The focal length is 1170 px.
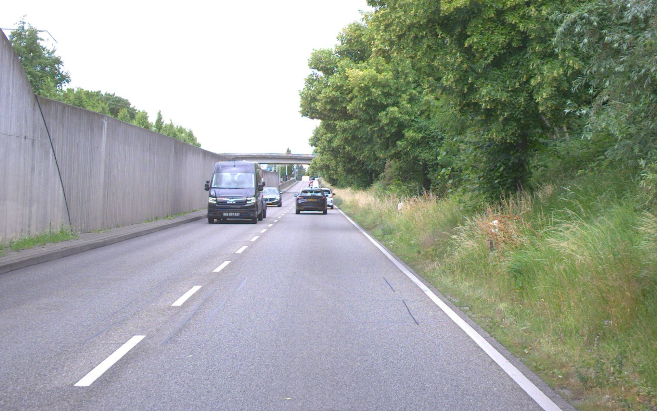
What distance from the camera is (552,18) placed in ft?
67.8

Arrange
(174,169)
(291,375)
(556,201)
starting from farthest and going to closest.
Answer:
(174,169) > (556,201) > (291,375)

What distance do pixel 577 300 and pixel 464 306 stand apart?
224cm

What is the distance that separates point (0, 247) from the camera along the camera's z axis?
22.0 metres

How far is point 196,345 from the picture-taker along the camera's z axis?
11.2m

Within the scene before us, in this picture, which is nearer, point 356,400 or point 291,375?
point 356,400

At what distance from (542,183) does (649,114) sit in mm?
7322

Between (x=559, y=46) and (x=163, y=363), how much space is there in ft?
42.2

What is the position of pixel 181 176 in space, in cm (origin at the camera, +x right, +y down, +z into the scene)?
(-594, -101, 4811)

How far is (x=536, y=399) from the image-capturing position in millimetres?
8557

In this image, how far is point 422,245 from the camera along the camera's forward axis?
2948 centimetres

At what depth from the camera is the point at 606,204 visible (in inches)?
705

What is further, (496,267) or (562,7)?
(562,7)

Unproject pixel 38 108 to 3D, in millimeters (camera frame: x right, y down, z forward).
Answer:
(-6151, -1981, 25052)

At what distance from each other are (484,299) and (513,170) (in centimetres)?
759

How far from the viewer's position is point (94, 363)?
1011 centimetres

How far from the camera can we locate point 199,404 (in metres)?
8.33

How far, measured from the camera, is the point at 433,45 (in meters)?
22.3

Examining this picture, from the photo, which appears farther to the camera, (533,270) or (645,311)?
(533,270)

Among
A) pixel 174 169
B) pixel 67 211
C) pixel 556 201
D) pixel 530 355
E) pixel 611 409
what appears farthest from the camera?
pixel 174 169

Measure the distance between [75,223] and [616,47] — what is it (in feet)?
49.4

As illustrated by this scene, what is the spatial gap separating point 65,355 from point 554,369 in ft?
14.2

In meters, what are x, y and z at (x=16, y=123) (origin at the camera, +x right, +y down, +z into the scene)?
(-6.15, -1.54, 23.27)
